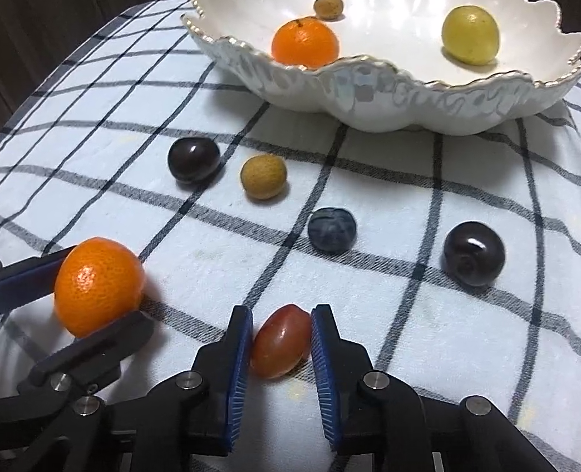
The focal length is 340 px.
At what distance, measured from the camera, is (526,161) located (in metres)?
0.168

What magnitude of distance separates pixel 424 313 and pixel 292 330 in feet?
0.189

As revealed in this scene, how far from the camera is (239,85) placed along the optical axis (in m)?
0.233

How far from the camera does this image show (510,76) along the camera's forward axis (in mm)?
103

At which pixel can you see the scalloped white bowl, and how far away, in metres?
(388, 107), 0.136 metres

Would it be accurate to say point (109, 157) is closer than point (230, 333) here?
No

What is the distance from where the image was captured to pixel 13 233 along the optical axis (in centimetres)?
17.8

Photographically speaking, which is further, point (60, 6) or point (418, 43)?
point (60, 6)

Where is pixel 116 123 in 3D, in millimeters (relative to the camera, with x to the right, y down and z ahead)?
(-132, -84, 226)

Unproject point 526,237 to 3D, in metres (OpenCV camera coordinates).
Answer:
(0.118, 0.002, 0.142)

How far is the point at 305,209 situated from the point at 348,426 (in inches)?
4.54

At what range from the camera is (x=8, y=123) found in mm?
251

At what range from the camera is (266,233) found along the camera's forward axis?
0.532 ft

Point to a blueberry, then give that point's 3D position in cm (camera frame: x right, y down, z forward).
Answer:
(332, 230), at (1.8, -0.2, 14.6)

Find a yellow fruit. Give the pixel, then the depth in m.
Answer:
(469, 35), 0.191 m

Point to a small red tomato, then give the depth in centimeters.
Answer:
(280, 342), 11.4 centimeters

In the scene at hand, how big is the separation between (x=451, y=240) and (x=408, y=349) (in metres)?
0.048

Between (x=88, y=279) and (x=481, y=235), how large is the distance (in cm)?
15.6

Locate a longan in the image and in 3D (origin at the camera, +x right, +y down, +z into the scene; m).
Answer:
(264,176), at (-0.012, -0.028, 0.160)

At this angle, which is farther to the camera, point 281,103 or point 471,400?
point 281,103

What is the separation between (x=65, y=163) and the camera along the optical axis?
0.208 meters

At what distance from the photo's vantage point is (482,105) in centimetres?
12.3
